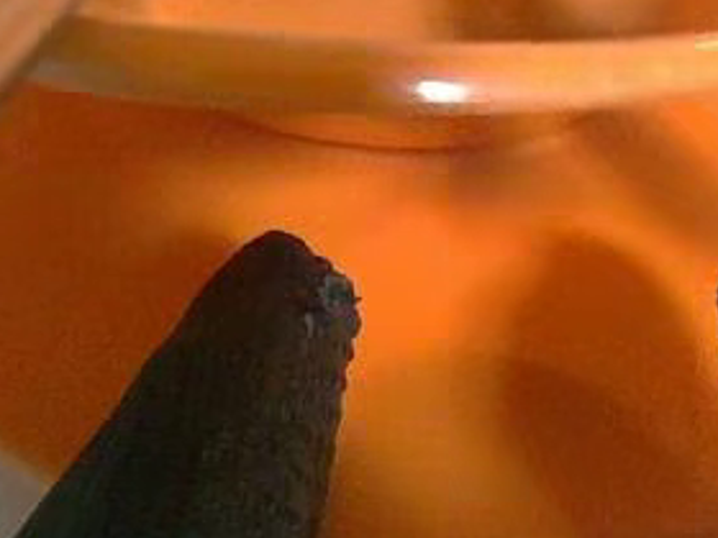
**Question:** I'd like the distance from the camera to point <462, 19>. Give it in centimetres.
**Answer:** approx. 15.6 cm

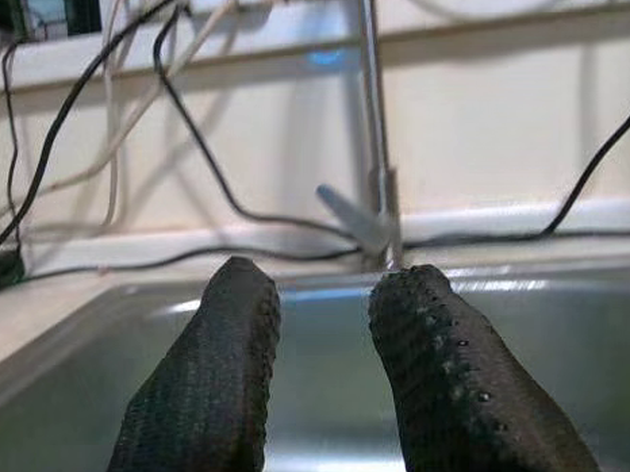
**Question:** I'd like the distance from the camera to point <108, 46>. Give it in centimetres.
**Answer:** approx. 47.8 cm

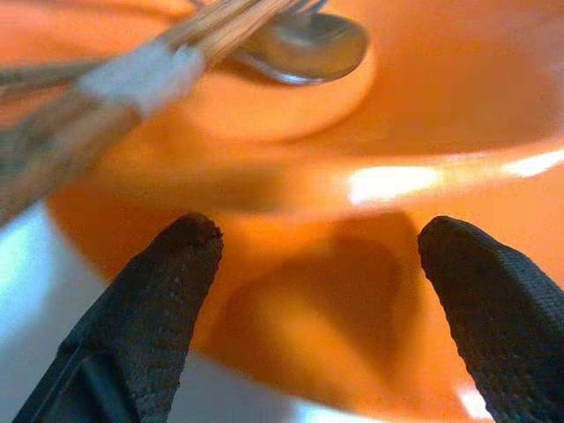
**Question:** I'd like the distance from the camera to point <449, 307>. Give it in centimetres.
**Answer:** approx. 8.7 cm

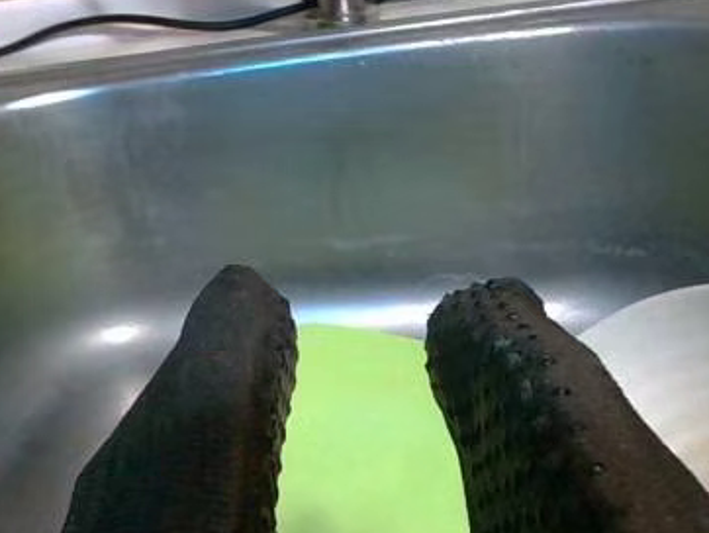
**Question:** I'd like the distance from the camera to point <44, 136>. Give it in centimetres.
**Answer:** approx. 43.3 cm

